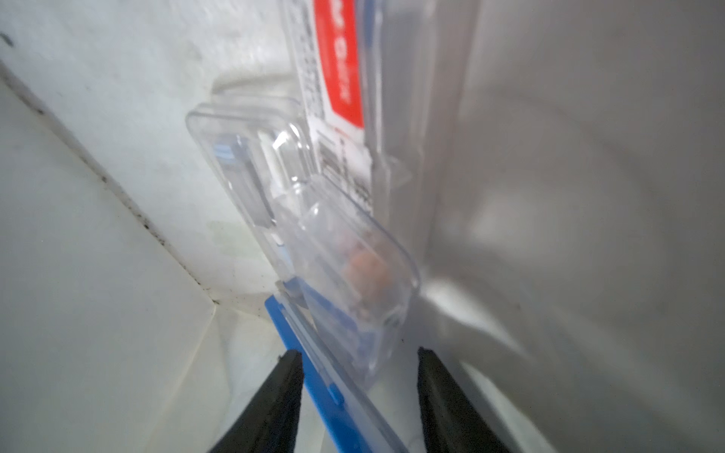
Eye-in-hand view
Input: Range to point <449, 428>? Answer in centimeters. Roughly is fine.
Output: Roughly 6 cm.
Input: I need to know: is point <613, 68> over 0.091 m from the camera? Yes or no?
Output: No.
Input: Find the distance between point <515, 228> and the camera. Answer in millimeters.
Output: Roughly 69 mm.
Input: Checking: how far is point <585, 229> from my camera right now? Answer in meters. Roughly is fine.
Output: Roughly 0.05 m.
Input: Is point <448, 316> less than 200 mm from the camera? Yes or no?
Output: Yes.
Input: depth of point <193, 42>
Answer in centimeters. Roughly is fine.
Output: Roughly 8 cm.
